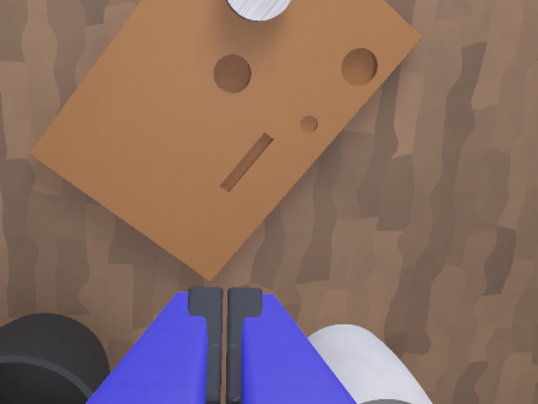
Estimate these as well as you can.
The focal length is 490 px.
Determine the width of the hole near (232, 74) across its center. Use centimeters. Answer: 2.3
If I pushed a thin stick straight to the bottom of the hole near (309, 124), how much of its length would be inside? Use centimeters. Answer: 0.3
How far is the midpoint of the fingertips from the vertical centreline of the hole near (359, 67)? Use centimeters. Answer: 10.2
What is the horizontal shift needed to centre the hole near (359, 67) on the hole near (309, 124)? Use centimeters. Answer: 4.6
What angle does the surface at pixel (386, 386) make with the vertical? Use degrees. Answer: 1
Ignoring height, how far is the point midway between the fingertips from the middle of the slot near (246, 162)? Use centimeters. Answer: 3.4
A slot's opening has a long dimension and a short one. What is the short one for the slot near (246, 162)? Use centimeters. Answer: 0.8
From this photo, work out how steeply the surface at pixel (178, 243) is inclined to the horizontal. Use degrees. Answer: 0
